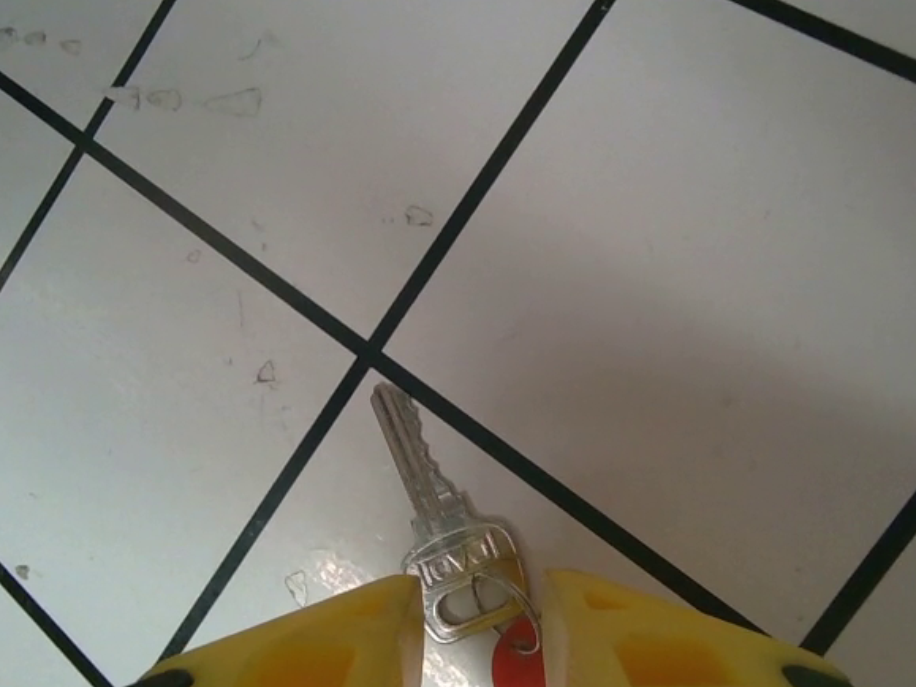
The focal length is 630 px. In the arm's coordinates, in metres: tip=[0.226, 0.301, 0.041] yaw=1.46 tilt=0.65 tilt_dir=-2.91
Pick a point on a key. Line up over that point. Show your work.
Key: at (459, 551)
Where the gripper would land: (518, 573)
Offset right in the image ≈ -0.012 m
Offset up in the image ≈ 0.004 m
Image right, in the arm's axes = (cos(yaw), sin(yaw)) = (cos(1.46), sin(1.46)) = (0.111, 0.994)
Image up, in the arm's axes = (-sin(yaw), cos(yaw)) = (-0.994, 0.111)
Move = offset right · image right + offset up · image up = -0.012 · (0.111, 0.994) + 0.004 · (-0.994, 0.111) = (-0.005, -0.011) m
New position = tip + move = (0.226, 0.301) + (-0.005, -0.011) = (0.221, 0.290) m
Distance to move = √((-0.005)² + (-0.011)²) = 0.012 m
Lined up before moving (within 0.02 m)? 0.012 < 0.02, so yes
